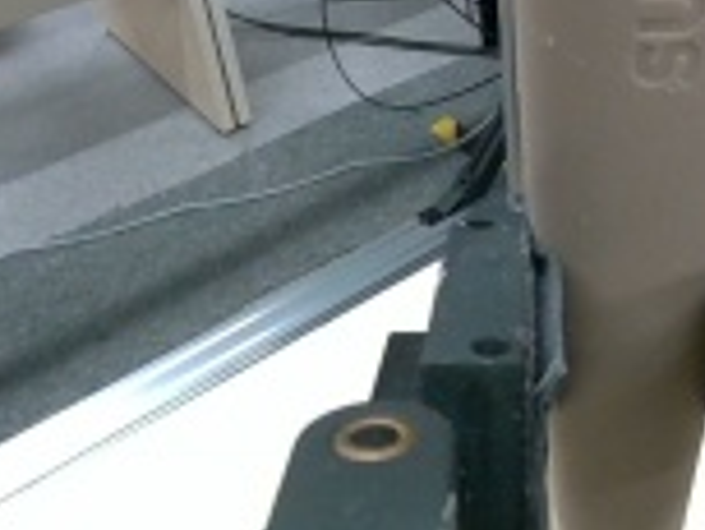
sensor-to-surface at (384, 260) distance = 0.6 m.
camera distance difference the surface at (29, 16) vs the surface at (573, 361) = 1.5 m.
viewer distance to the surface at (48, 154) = 1.9 m.
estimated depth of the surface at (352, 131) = 1.8 m.
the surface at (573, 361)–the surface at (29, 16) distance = 1.6 m.
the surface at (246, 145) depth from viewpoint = 1.8 m.
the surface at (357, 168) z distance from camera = 1.7 m.
